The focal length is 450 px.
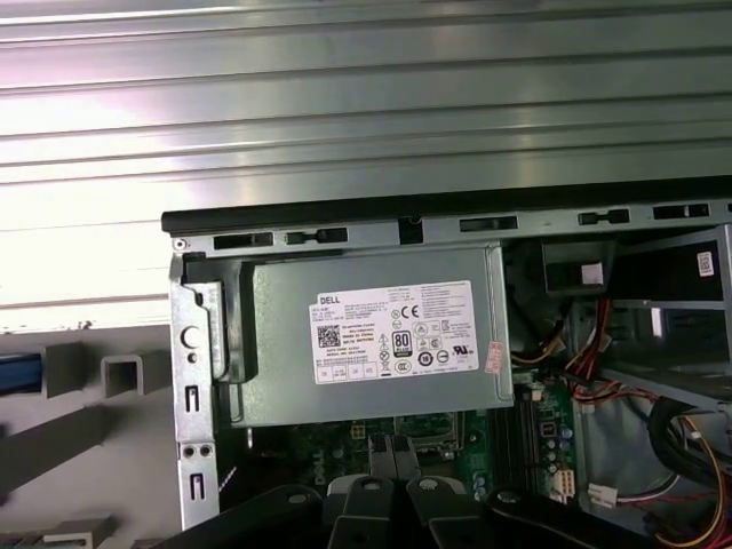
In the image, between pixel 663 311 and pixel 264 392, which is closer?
pixel 264 392

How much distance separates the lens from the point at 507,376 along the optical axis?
21.4 cm

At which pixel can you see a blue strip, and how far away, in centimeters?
(17,371), 30.1 centimeters

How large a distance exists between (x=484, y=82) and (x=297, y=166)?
174mm

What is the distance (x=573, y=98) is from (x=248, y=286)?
1.085ft

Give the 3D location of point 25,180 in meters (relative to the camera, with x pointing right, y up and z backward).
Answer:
(-0.283, 0.084, -0.372)

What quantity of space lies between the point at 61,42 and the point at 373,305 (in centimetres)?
37.5

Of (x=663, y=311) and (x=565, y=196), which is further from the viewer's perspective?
(x=663, y=311)

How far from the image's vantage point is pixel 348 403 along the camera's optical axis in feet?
0.695

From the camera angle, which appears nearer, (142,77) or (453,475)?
(453,475)

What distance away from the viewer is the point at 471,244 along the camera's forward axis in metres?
0.213

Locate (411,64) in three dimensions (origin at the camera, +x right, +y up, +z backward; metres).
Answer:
(0.038, 0.183, -0.382)

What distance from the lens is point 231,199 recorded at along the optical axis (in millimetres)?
375

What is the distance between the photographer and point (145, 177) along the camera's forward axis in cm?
37.4

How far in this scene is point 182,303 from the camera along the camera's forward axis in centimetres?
19.8

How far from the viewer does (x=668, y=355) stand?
352 mm

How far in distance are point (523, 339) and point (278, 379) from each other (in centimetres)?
22.6

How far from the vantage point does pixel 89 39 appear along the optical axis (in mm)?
378
